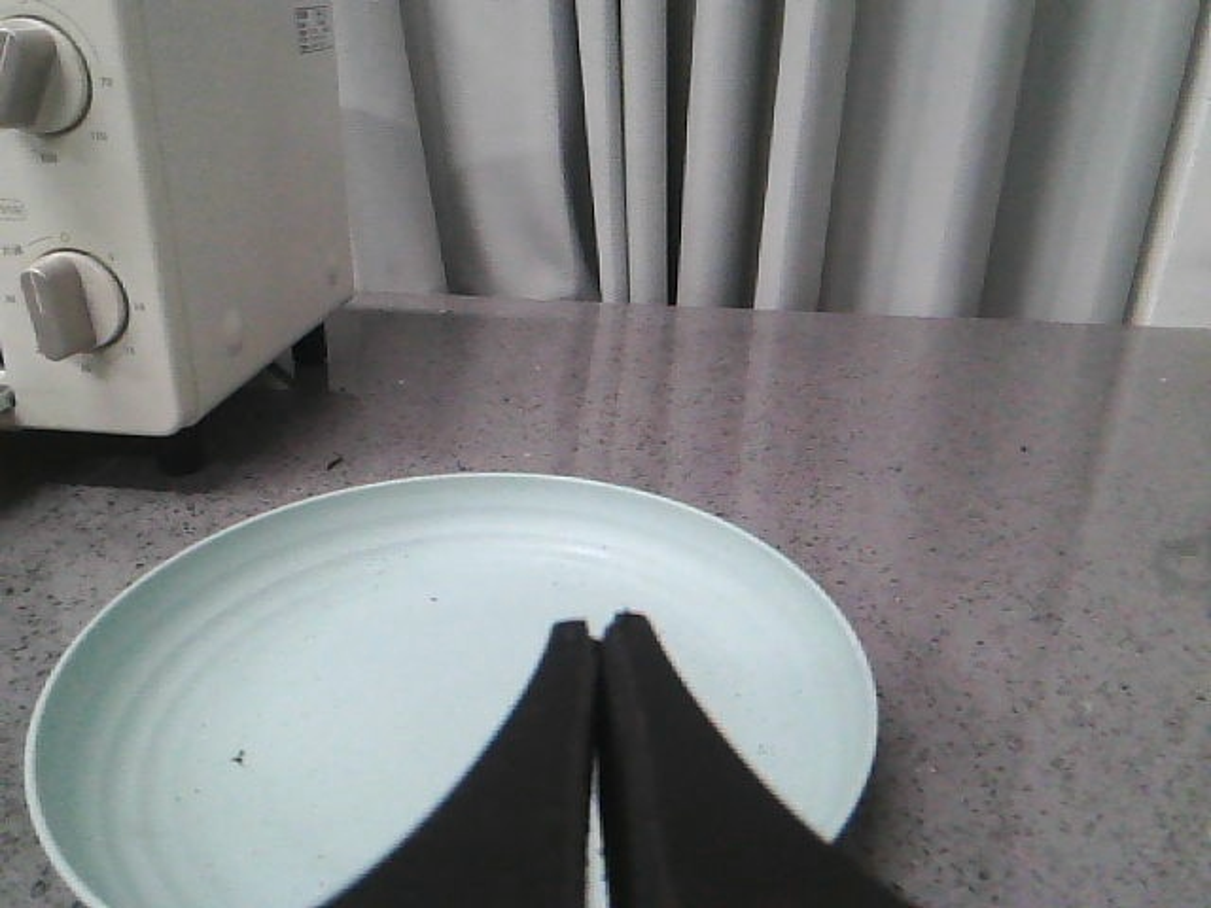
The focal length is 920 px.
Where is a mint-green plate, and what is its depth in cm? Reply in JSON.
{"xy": [267, 710], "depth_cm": 24.1}
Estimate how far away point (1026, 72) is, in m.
0.628
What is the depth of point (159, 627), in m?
0.253
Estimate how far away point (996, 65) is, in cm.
61.3
